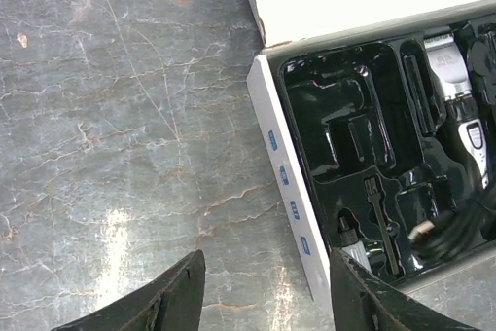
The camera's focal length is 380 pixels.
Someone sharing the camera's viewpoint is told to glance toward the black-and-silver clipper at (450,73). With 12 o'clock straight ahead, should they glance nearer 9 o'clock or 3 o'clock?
3 o'clock
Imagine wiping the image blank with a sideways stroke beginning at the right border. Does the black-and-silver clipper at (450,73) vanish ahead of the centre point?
Yes
